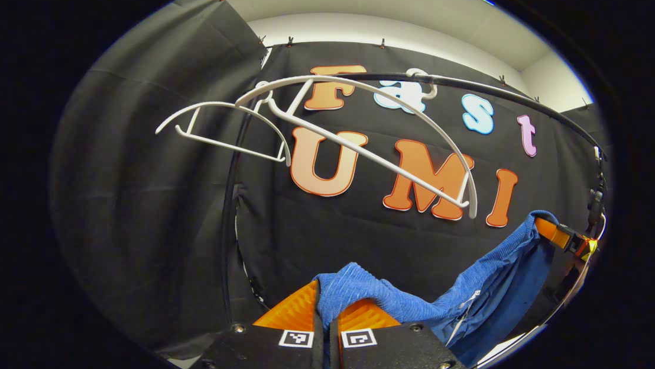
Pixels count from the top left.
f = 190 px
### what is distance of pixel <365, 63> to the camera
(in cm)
72.8 cm

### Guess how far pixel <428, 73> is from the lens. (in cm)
67.4 cm

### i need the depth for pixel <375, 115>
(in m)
0.711 m

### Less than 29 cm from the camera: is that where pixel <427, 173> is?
no

